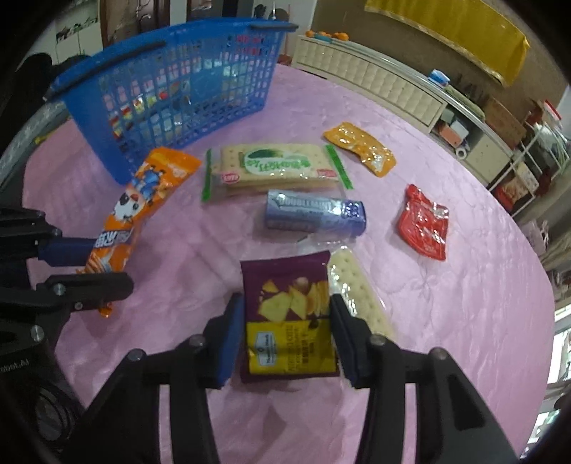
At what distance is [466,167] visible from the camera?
104.1 centimetres

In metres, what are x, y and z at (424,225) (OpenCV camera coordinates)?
(0.140, -0.017, 0.190)

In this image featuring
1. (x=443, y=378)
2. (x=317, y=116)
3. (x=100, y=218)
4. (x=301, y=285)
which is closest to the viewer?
(x=443, y=378)

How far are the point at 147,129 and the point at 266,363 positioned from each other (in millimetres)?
190

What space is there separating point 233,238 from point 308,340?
0.300 feet

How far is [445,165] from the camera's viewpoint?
27.7 centimetres

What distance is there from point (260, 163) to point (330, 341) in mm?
151

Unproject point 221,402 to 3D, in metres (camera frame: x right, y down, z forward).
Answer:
(-0.041, 0.100, 0.105)

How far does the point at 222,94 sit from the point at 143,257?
0.164m

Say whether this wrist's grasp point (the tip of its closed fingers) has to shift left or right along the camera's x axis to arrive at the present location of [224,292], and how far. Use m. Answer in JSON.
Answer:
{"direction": "left", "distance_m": 0.043}

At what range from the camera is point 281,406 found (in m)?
0.109

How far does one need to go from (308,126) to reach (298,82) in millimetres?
168

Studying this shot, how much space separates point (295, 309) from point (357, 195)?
0.451ft

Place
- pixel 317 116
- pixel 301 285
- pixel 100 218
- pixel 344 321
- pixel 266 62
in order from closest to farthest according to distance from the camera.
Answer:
pixel 344 321 → pixel 301 285 → pixel 100 218 → pixel 266 62 → pixel 317 116

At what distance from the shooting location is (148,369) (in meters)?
0.058

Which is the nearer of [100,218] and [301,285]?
[301,285]

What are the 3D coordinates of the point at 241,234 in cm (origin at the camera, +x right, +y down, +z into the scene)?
(-3.4, -0.6, 16.1)

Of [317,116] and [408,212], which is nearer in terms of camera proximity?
[408,212]

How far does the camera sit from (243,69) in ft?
0.522

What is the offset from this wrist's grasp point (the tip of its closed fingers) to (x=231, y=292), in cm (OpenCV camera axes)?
(-3.8, -0.4, 1.0)

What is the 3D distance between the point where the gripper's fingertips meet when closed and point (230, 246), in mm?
60

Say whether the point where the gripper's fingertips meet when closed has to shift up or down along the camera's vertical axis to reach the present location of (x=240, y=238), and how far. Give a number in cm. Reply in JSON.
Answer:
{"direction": "up", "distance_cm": 3.9}

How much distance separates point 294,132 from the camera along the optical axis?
235 mm

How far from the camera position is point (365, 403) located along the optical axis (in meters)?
0.114

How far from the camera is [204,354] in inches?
2.72

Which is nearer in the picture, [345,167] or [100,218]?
[100,218]

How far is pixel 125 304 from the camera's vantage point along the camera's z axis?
4.75 inches
